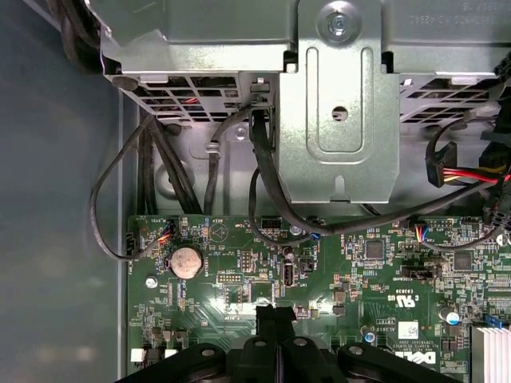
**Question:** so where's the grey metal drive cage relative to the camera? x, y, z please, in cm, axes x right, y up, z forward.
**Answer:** 3.5, 3.7, 12.5

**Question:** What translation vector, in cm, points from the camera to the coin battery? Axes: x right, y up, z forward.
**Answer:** -4.4, -4.2, 20.1

